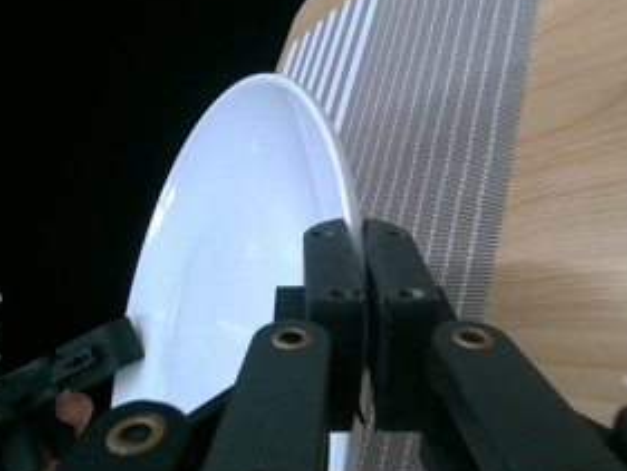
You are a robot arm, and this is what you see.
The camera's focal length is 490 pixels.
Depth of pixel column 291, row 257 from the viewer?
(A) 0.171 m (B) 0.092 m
A
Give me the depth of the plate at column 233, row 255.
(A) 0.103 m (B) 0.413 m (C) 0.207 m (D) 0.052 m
C
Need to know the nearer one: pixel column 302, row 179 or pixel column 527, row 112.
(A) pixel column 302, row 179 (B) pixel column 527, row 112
A
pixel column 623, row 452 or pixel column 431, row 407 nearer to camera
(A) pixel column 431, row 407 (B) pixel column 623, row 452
B
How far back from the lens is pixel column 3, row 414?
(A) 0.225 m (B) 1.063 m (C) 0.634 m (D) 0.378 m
A
